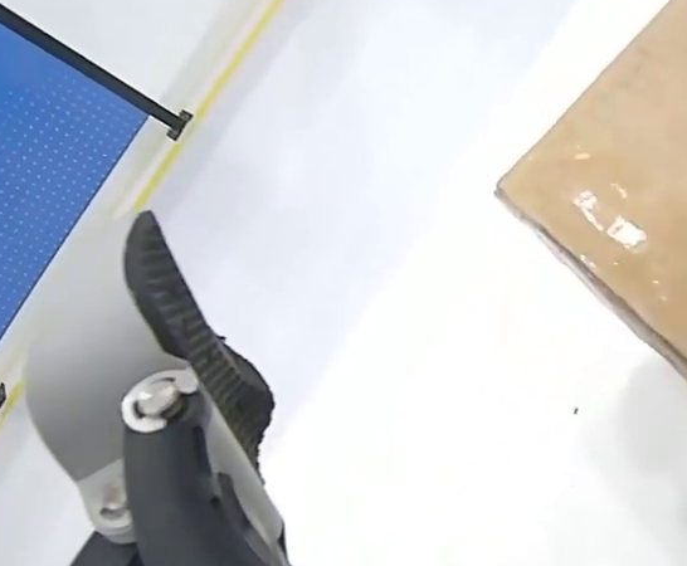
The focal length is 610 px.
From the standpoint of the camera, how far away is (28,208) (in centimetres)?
264.1

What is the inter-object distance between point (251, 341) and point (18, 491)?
1158 millimetres

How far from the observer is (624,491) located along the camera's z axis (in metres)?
0.272

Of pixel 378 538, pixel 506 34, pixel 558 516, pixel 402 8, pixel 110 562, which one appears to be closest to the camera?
pixel 110 562

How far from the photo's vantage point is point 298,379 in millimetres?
1504

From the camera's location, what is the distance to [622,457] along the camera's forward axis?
0.915 feet

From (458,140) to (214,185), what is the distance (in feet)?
3.614

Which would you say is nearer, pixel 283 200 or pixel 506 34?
pixel 506 34

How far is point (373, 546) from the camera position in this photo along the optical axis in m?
0.368

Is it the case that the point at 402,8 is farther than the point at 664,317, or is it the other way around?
the point at 402,8

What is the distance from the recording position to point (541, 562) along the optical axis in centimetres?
29.0

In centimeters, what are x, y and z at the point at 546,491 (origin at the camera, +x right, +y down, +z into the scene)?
(10.3, 10.8, 30.2)

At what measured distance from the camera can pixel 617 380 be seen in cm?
29.5

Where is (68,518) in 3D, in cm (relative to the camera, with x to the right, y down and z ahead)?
(-78.7, 68.2, 198.3)

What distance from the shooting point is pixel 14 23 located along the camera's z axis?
2379 mm

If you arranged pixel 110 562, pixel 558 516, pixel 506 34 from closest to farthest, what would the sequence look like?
pixel 110 562
pixel 558 516
pixel 506 34

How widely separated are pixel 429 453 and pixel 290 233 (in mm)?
1473

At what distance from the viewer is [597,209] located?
6.27 inches

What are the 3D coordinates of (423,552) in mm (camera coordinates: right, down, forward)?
(44, 150, 342)

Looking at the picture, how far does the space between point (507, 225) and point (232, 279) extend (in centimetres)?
158.3

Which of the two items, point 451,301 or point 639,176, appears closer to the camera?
point 639,176

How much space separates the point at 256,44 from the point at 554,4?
4.945 feet

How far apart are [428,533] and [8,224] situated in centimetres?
266.9
